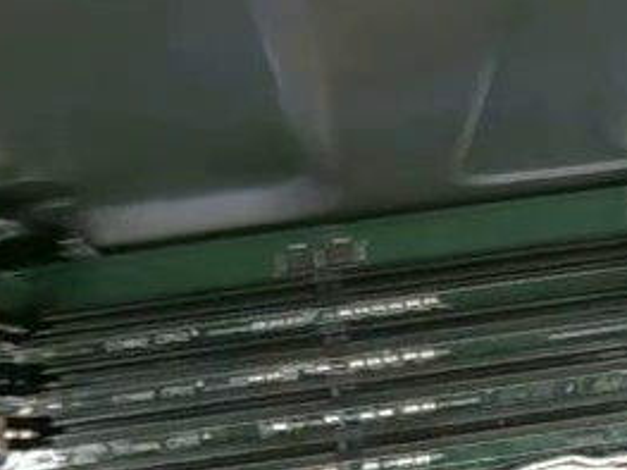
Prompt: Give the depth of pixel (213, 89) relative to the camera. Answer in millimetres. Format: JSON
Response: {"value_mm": 127}

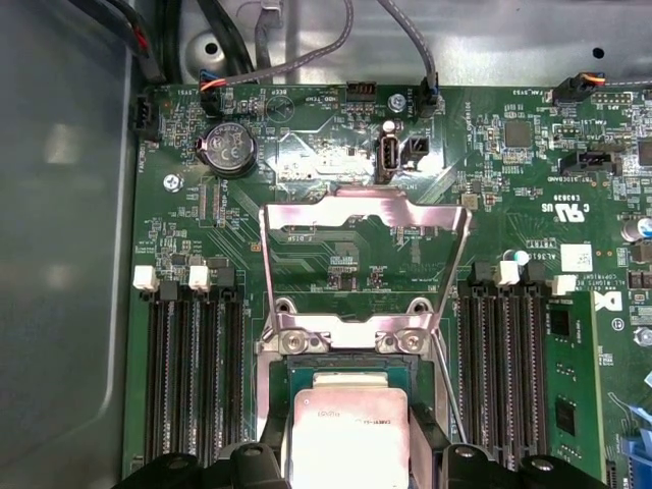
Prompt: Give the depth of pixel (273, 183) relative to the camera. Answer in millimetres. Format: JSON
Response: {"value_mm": 169}

